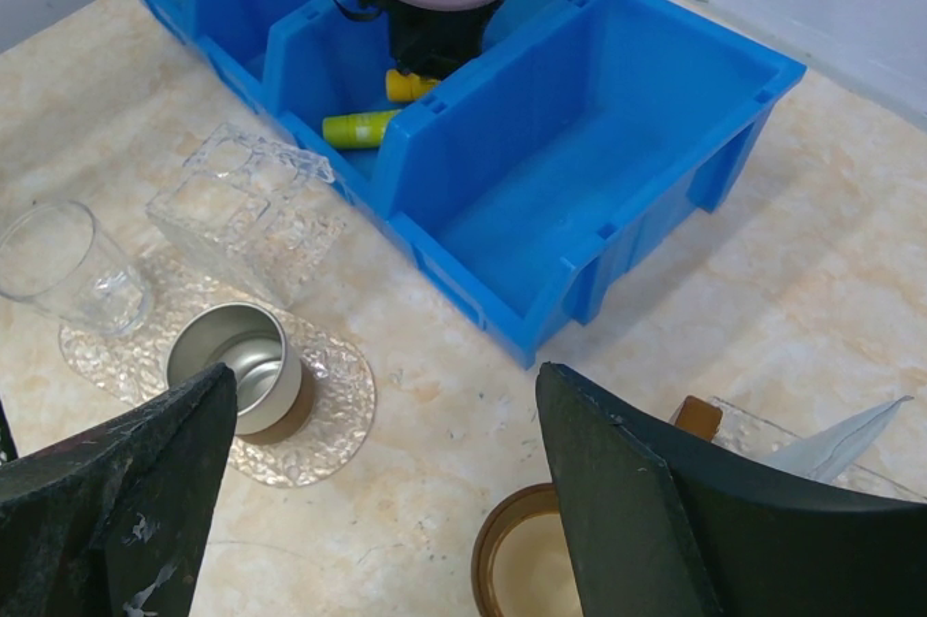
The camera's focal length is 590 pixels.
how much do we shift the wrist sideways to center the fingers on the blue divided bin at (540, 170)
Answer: Right by 115 millimeters
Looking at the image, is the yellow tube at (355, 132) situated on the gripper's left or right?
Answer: Left
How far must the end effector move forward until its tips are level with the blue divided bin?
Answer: 311 millimeters
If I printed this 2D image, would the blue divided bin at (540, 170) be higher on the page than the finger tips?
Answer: Yes
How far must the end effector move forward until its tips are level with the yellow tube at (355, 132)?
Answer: 355 millimeters
